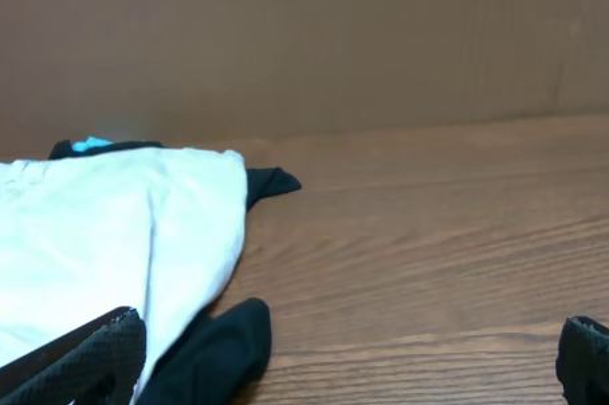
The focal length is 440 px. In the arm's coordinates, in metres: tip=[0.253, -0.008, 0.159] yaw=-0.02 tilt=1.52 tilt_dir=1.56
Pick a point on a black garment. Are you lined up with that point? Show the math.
Black garment: pixel (213, 360)
Going straight down, the gripper lands: below the picture
Offset right in the picture: about -0.087 m
Offset up in the picture: about 0.109 m
Picture right, in the arm's axes = (cos(yaw), sin(yaw)) = (cos(-0.02), sin(-0.02)) = (1.000, -0.020)
Picture up, in the arm's axes = (-sin(yaw), cos(yaw)) = (0.020, 1.000)
Move = offset right * picture right + offset up * picture up = -0.087 * (1.000, -0.020) + 0.109 * (0.020, 1.000) = (-0.085, 0.111) m
New position = tip + move = (0.253, -0.008) + (-0.085, 0.111) = (0.168, 0.103) m
Distance to move = sqrt((-0.085)^2 + 0.111^2) = 0.140 m
Lined up (within 0.02 m)? 0.140 >= 0.02, so no
